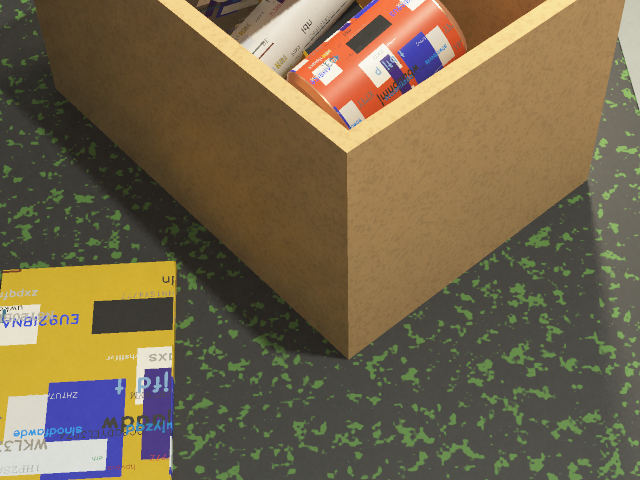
Of the pair pixel (93, 121) and pixel (379, 332), the one farther out is pixel (93, 121).
The distance between the lens and the can located at (378, 58) is 85.7 centimeters.
Out of pixel (483, 66) and pixel (156, 94), the one further from the camera is pixel (156, 94).
The 3D distance between pixel (185, 109) and pixel (483, 66) comes to 22.6 centimeters.
Taking depth into account, the can located at (378, 58) and pixel (390, 189) are 9.6 centimeters apart.
